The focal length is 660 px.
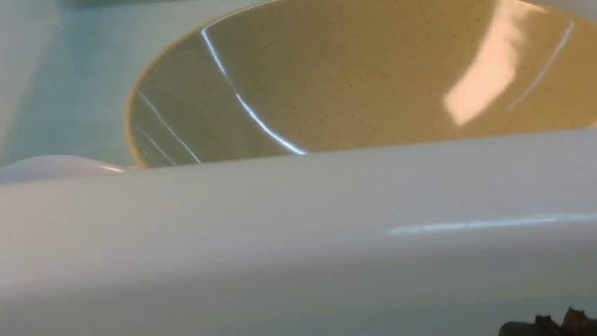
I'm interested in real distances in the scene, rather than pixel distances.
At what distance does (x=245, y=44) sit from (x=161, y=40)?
0.21 m

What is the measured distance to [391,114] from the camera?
1.181 feet

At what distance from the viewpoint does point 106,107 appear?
0.45 meters

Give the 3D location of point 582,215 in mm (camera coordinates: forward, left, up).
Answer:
(131, -57, -9)

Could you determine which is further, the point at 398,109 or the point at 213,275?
the point at 398,109

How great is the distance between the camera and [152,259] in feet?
0.42

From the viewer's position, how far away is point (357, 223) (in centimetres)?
13.1

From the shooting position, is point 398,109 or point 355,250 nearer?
point 355,250

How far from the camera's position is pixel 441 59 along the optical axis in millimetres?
361

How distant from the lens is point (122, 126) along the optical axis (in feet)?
1.40

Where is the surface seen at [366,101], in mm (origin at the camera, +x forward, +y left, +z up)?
(360, -37, 36)

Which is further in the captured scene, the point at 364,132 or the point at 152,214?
the point at 364,132

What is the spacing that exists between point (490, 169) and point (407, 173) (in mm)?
17

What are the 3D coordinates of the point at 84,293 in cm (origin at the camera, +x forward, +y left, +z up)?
(12.8, 4.2, -2.4)

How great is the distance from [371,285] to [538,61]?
0.23 metres

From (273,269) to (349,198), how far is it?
2.2cm

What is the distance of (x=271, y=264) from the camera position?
0.13 metres

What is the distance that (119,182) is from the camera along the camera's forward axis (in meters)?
0.14

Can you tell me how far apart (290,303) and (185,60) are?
0.21m

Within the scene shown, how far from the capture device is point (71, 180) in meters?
0.14

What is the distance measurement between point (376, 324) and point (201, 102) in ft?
0.67
